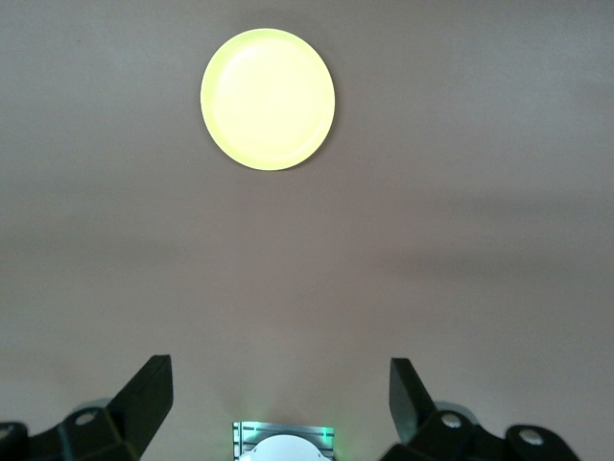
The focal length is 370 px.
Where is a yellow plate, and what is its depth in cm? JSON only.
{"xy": [268, 99], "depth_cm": 51.8}
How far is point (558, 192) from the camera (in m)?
0.545
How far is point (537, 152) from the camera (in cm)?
52.8
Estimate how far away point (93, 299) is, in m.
0.636
